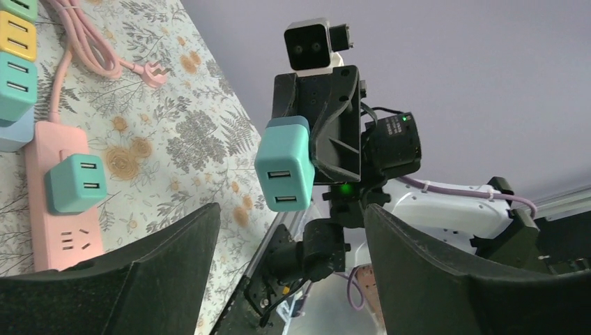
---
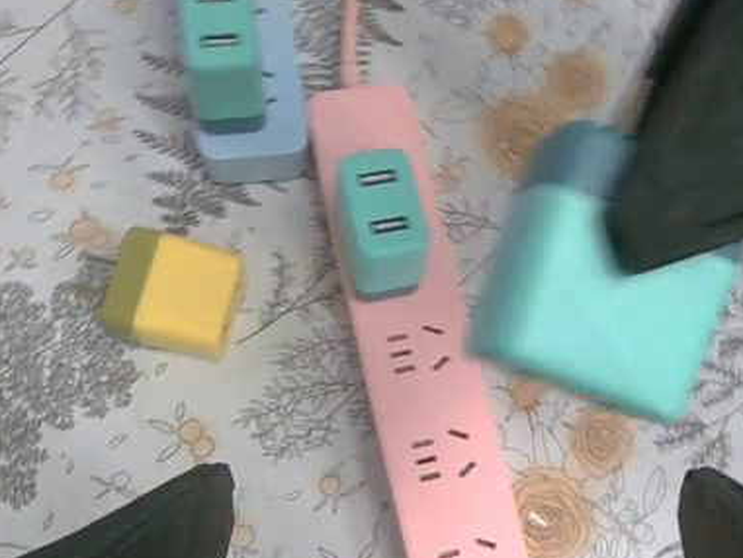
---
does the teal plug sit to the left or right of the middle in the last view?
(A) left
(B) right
B

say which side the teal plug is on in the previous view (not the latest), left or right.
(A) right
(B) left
B

